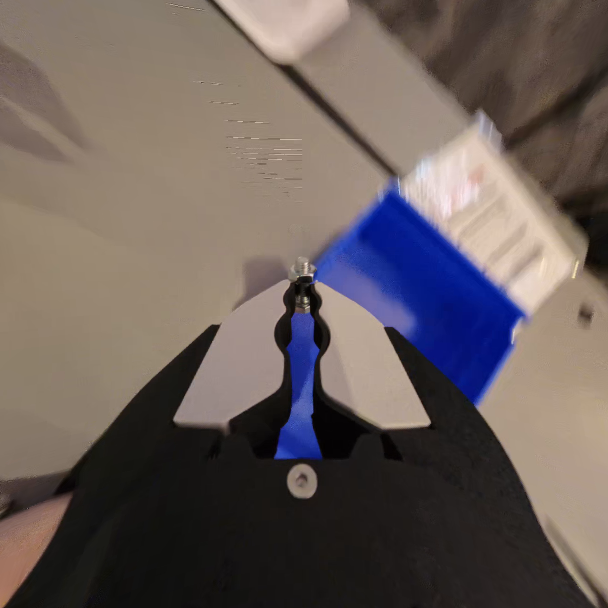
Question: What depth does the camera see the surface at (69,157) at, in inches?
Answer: 11.5 inches.

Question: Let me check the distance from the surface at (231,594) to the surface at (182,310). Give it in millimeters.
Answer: 302 millimeters.

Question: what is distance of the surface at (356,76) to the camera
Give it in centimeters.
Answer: 37.5 centimeters.

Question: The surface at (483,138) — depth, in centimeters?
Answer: 40.8 centimeters.

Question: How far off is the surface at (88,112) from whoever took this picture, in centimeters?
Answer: 30.1 centimeters.

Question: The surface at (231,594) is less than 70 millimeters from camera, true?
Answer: Yes.

